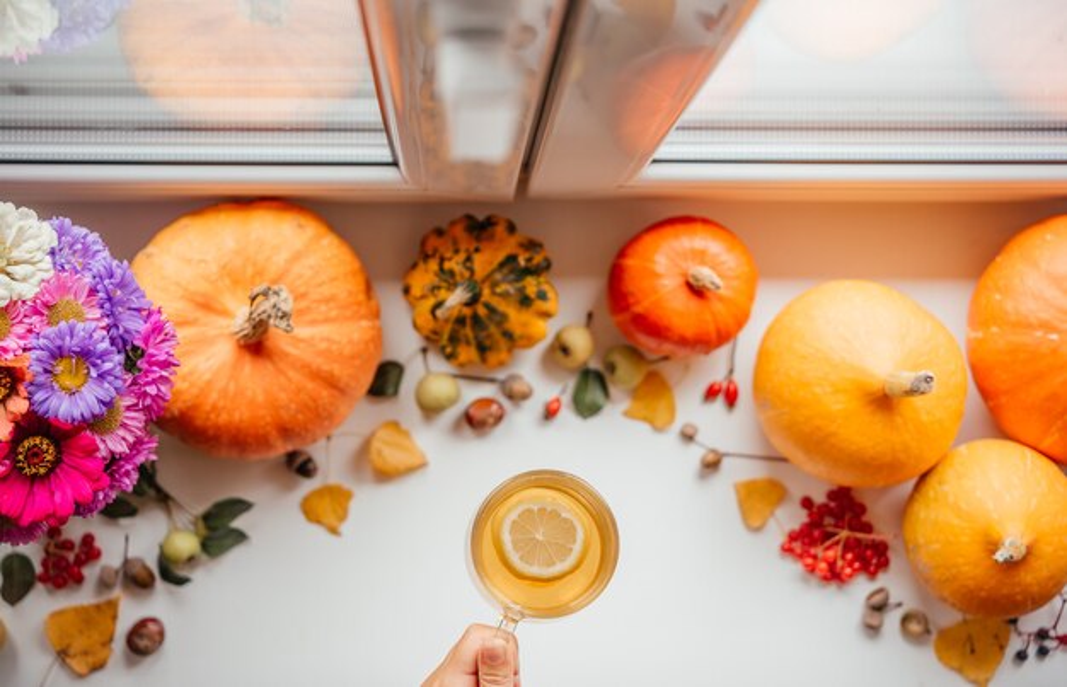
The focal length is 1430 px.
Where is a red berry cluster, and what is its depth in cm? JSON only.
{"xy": [837, 539], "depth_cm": 108.4}
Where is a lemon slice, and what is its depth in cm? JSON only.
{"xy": [542, 539], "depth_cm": 93.3}
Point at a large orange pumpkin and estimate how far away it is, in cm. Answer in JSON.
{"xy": [259, 328], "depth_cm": 93.4}
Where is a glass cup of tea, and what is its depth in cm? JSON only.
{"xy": [542, 546], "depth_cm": 93.1}
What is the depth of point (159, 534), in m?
1.060
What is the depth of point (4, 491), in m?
0.805
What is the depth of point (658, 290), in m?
1.016
